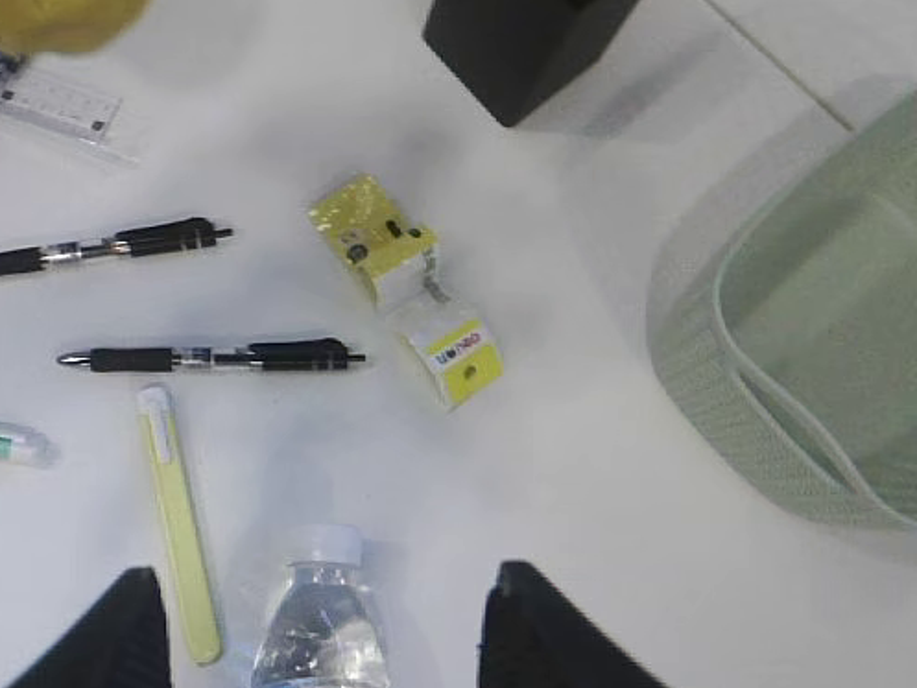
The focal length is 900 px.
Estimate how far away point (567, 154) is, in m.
0.490
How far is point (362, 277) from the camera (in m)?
0.455
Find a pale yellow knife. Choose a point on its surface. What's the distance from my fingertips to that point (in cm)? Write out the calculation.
Where the fingertips would meet: pixel (320, 590), depth ~ 12.1 cm
Pale yellow knife: pixel (155, 412), depth ~ 42.2 cm
Forward = object depth - fingertip depth = 42.2 - 12.1 = 30.1 cm
Right of the fingertips ~ -8.0 cm
Down from the fingertips ~ -2.0 cm
Distance = sqrt(forward**2 + right**2 + down**2) = sqrt(30.1**2 + (-8.0)**2 + (-2.0)**2) = 31.2 cm
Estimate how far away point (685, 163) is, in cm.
49.5
